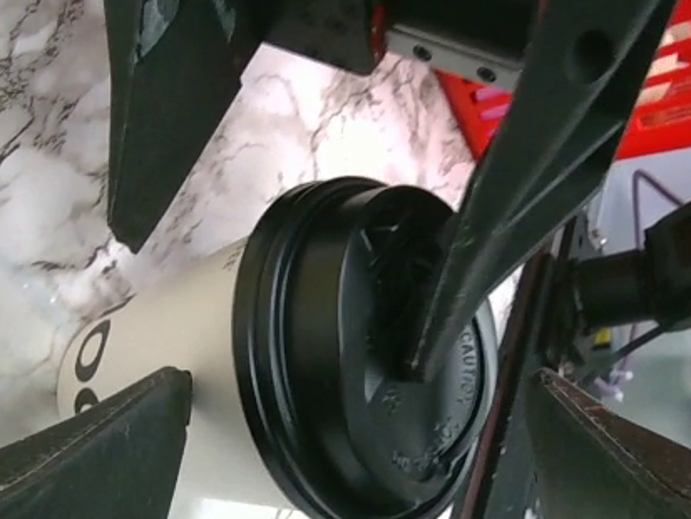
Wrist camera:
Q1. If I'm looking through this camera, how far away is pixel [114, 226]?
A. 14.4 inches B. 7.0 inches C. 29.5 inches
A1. B

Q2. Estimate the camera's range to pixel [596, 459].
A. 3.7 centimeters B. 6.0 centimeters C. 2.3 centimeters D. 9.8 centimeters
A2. D

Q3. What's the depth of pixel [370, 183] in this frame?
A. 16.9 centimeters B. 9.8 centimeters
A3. A

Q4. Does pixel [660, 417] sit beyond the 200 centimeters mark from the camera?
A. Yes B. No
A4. B

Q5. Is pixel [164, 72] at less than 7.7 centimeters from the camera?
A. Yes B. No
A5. B

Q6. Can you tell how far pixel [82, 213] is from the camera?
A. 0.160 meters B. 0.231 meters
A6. B

